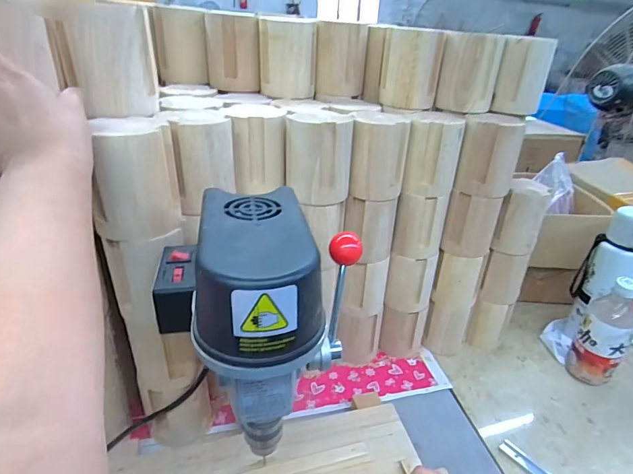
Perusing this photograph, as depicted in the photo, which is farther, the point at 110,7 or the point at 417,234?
the point at 417,234

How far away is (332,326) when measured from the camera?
0.351 meters

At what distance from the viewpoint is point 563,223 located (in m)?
0.695

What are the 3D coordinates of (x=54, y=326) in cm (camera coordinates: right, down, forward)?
(-11.5, 4.0, 18.1)

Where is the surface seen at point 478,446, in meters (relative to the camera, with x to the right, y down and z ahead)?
(0.221, 0.283, 0.522)

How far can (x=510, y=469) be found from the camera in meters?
0.492

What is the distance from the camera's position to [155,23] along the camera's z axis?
0.572 meters

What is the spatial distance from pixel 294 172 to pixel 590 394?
570mm

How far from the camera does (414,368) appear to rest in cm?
64.2

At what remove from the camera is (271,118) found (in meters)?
0.463

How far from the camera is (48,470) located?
146 millimetres

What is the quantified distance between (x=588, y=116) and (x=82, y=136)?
61.99 inches

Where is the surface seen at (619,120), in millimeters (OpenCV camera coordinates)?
(990, -379, 1230)

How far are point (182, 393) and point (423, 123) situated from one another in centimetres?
44.1

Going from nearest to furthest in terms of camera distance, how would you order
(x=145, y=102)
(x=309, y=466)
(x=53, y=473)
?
(x=53, y=473) < (x=145, y=102) < (x=309, y=466)

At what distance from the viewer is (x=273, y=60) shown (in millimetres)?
544

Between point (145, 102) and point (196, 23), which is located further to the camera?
point (196, 23)

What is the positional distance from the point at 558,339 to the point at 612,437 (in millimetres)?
178

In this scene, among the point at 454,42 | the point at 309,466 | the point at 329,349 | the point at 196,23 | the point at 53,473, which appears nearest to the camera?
the point at 53,473

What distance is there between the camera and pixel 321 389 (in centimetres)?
60.3

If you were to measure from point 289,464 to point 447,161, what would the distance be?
422 millimetres

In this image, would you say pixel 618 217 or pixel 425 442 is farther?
pixel 618 217

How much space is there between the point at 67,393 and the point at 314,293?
140 millimetres
